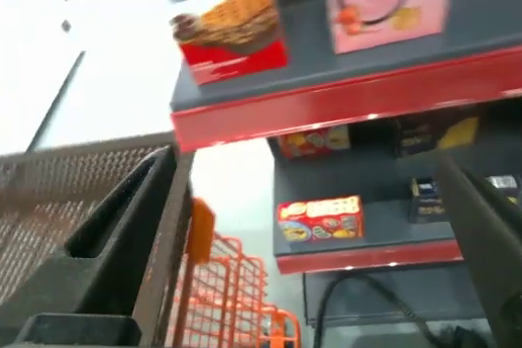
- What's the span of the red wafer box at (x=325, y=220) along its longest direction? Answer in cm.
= 15.8
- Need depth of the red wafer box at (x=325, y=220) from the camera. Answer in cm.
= 61.7
